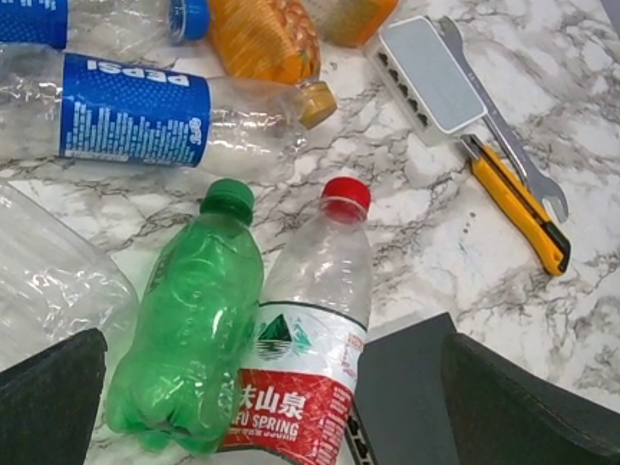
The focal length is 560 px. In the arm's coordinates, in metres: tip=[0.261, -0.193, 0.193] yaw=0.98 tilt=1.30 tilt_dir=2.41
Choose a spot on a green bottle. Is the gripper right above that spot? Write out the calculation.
Green bottle: at (172, 389)
Where the gripper would land: (163, 409)
Gap right in the picture ≈ 0.002 m
Gap up in the picture ≈ 0.009 m
Picture right, in the arm's axes = (cos(yaw), sin(yaw)) = (cos(0.98), sin(0.98)) = (0.557, 0.830)
Picture up, in the arm's axes = (-sin(yaw), cos(yaw)) = (-0.830, 0.557)
Move = gap right * picture right + gap up * picture up = 0.002 * (0.557, 0.830) + 0.009 * (-0.830, 0.557) = (-0.006, 0.007) m
Goal = tip + move = (0.261, -0.193) + (-0.006, 0.007) = (0.255, -0.186) m
Length of the move = sqrt((-0.006)^2 + 0.007^2) = 0.009 m
Lined up (within 0.02 m)? 0.009 < 0.02, so yes
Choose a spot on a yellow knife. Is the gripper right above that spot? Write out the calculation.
Yellow knife: at (501, 184)
Where the gripper would land: (163, 409)
Gap right in the picture ≈ 0.277 m
Gap up in the picture ≈ 0.211 m
Picture right, in the arm's axes = (cos(yaw), sin(yaw)) = (cos(0.98), sin(0.98)) = (0.557, 0.830)
Picture up, in the arm's axes = (-sin(yaw), cos(yaw)) = (-0.830, 0.557)
Move = gap right * picture right + gap up * picture up = 0.277 * (0.557, 0.830) + 0.211 * (-0.830, 0.557) = (-0.021, 0.347) m
Goal = tip + move = (0.261, -0.193) + (-0.021, 0.347) = (0.240, 0.154) m
Length of the move = sqrt((-0.021)^2 + 0.347^2) = 0.348 m
Lined up (within 0.02 m)? 0.348 >= 0.02, so no
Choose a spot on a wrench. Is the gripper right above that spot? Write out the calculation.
Wrench: at (546, 191)
Where the gripper would land: (163, 409)
Gap right in the picture ≈ 0.345 m
Gap up in the picture ≈ 0.228 m
Picture right, in the arm's axes = (cos(yaw), sin(yaw)) = (cos(0.98), sin(0.98)) = (0.557, 0.830)
Picture up, in the arm's axes = (-sin(yaw), cos(yaw)) = (-0.830, 0.557)
Move = gap right * picture right + gap up * picture up = 0.345 * (0.557, 0.830) + 0.228 * (-0.830, 0.557) = (0.003, 0.413) m
Goal = tip + move = (0.261, -0.193) + (0.003, 0.413) = (0.264, 0.220) m
Length of the move = sqrt(0.003^2 + 0.413^2) = 0.413 m
Lined up (within 0.02 m)? 0.413 >= 0.02, so no
